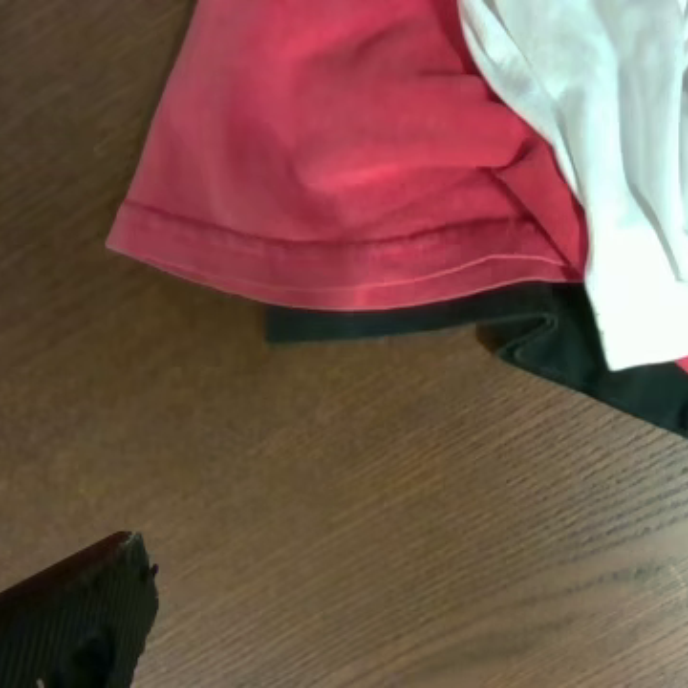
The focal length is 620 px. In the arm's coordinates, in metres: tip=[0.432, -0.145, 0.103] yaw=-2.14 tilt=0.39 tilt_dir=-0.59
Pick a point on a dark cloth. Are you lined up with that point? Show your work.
Dark cloth: at (637, 373)
Spot straight below the gripper: (438, 434)
Error right in the picture ≈ 0.064 m
Error up in the picture ≈ 0.021 m
Picture right, in the arm's axes = (cos(yaw), sin(yaw)) = (cos(-2.14), sin(-2.14)) = (-0.539, -0.842)
Picture up, in the arm's axes = (-sin(yaw), cos(yaw)) = (0.842, -0.539)
Move = error right · picture right + error up · picture up = 0.064 · (-0.539, -0.842) + 0.021 · (0.842, -0.539) = (-0.017, -0.065) m
New position = tip + move = (0.432, -0.145) + (-0.017, -0.065) = (0.415, -0.210) m
Length of the move = √((-0.017)² + (-0.065)²) = 0.067 m
Lined up (within 0.02 m)? 0.067 ≥ 0.02, so no
